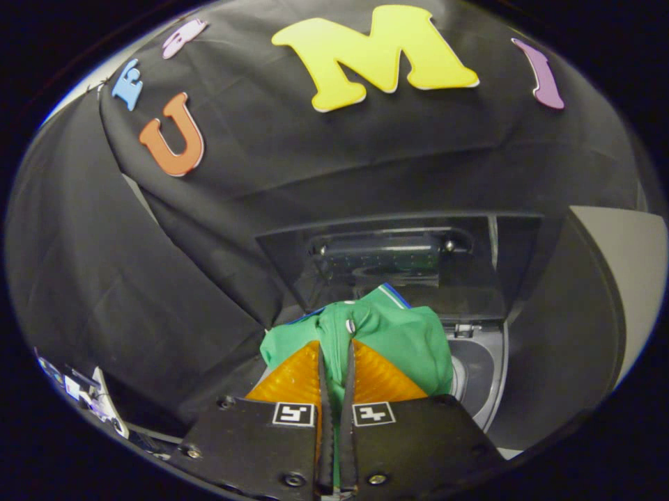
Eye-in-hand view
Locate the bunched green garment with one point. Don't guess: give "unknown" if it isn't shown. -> x=399, y=341
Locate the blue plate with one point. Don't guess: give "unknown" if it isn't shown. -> unknown
